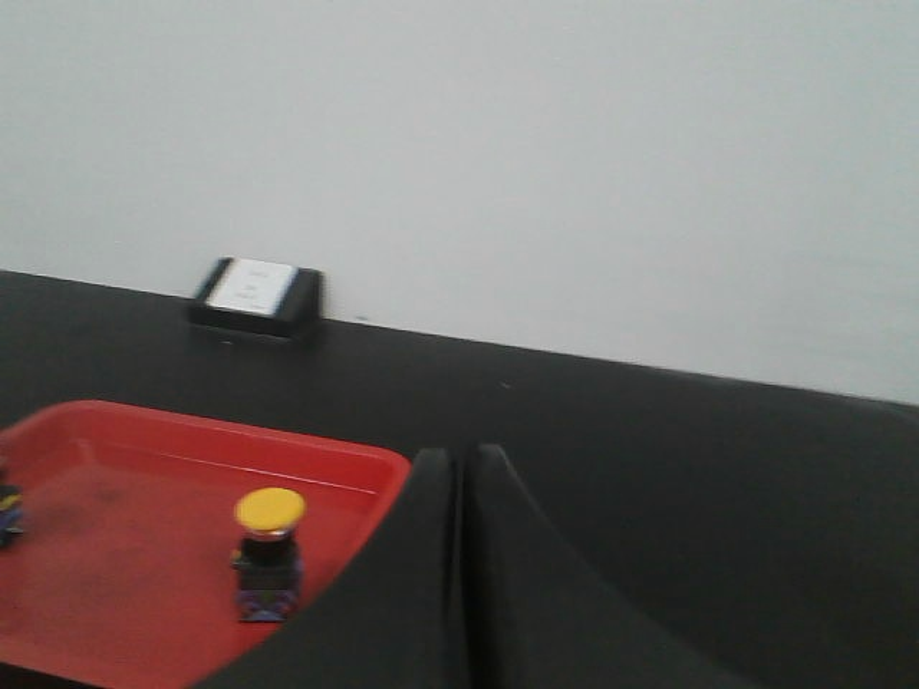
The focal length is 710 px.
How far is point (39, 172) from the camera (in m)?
1.011
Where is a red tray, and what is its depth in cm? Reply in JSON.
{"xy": [119, 580], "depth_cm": 46.5}
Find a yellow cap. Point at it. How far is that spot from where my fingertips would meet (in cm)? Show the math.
Where the fingertips would meet: at (457, 499), depth ≈ 12.0 cm
Yellow cap: at (266, 508), depth ≈ 42.5 cm
Ahead = object depth − fingertip depth = 42.5 − 12.0 = 30.5 cm
Right of the fingertips ≈ -11.4 cm
Down from the fingertips ≈ 8.1 cm
Straight-line distance = √(ahead² + right² + down²) = √(30.5² + (-11.4)² + 8.1²) = 33.6 cm
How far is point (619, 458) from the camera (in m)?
0.671
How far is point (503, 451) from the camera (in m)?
0.655
